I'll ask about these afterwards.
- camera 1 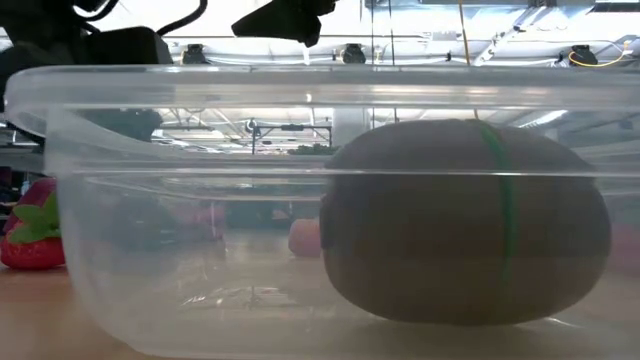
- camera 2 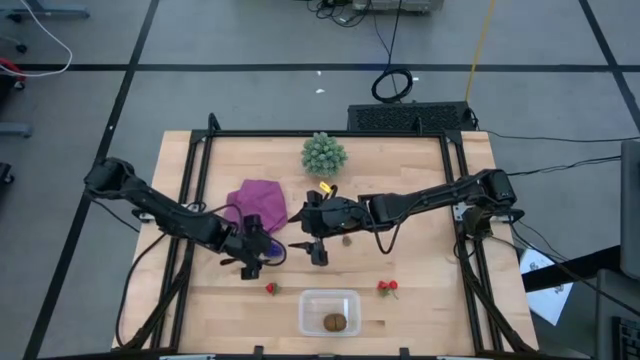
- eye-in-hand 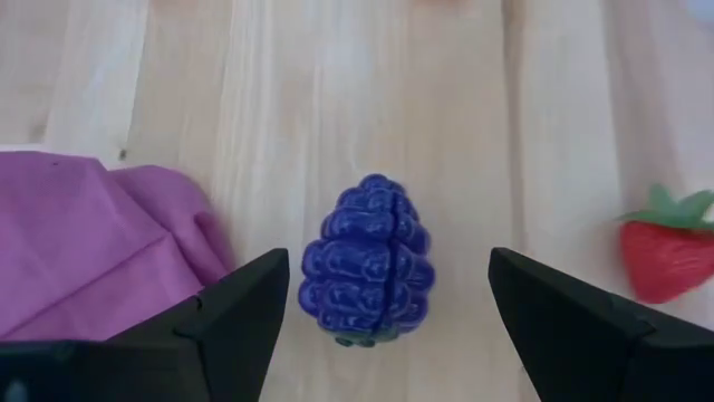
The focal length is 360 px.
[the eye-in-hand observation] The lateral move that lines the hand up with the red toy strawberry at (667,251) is 10.2 cm to the right.
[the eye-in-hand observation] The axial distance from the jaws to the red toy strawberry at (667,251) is 2.0 cm.
